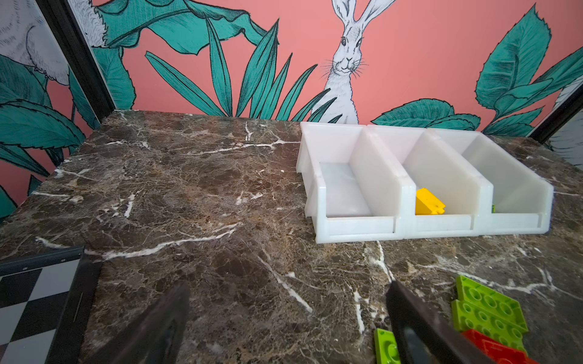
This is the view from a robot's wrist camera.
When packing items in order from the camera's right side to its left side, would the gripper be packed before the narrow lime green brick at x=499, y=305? no
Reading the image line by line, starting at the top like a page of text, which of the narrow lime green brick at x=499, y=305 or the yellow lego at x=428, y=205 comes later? the narrow lime green brick
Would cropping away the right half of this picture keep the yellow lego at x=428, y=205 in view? no
